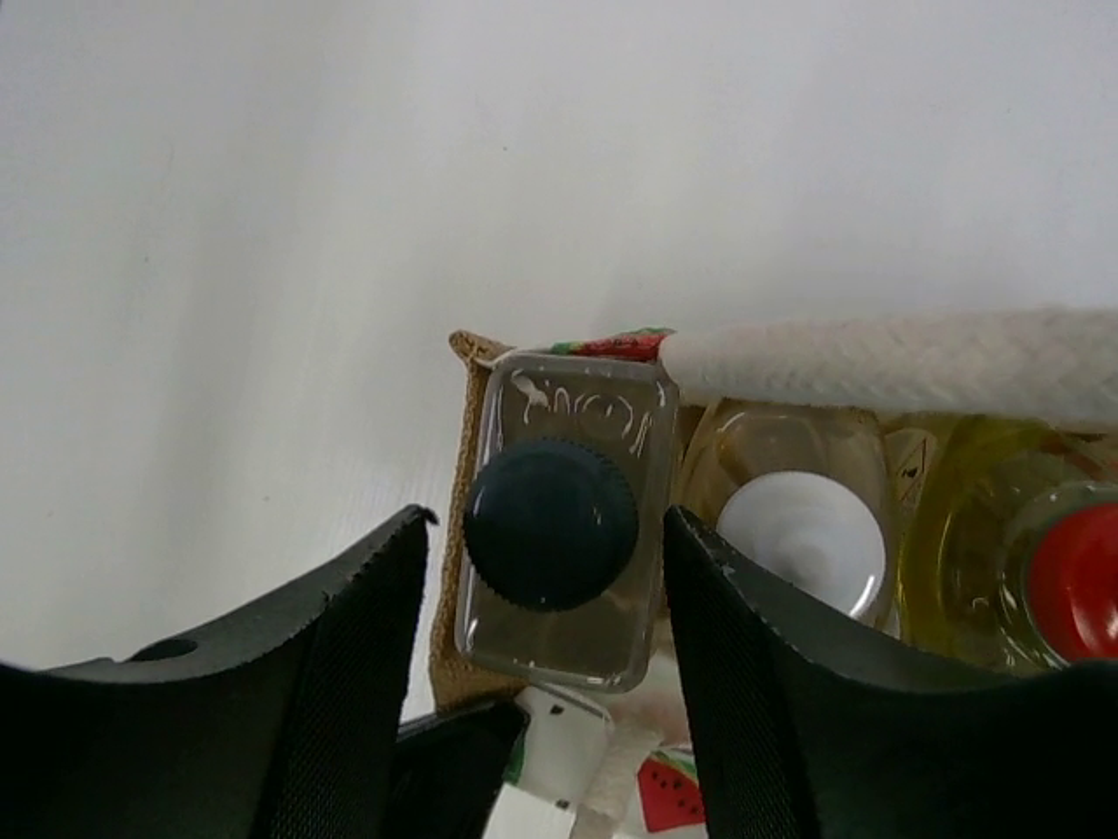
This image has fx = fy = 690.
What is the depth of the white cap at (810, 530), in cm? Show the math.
True size ≈ 2.9 cm
Opposite edges: (740, 490), (884, 572)
Size in pixels = √((884 − 740)² + (572 − 490)²) = 166 px
Depth = focal length × true size / size in pixels = 690 × 2.9 / 166 = 12.1 cm
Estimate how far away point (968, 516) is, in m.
0.14
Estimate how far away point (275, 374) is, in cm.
35.7
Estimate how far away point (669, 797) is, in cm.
18.4
